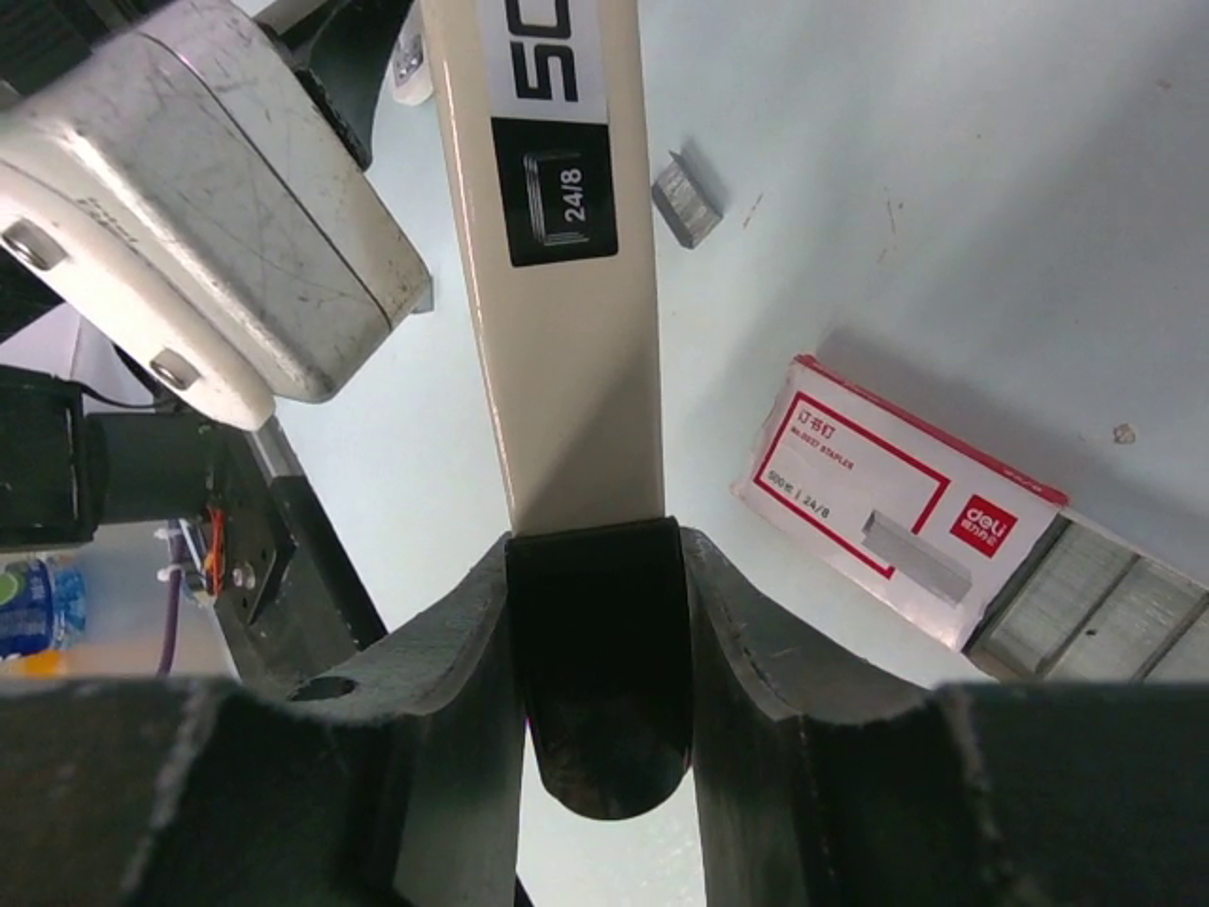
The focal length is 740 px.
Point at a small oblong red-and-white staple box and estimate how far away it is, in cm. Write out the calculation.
Position in the image: (917, 514)
Opposite edges: (760, 435), (1014, 574)
Span in pixels = √((1014 - 760)² + (574 - 435)²) = 290 px
True span ≈ 6.9 cm
Distance from the camera = focal length × true span / span in pixels = 740 × 6.9 / 290 = 17.6 cm
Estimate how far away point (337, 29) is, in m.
0.158
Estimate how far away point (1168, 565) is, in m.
0.143
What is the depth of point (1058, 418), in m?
0.155
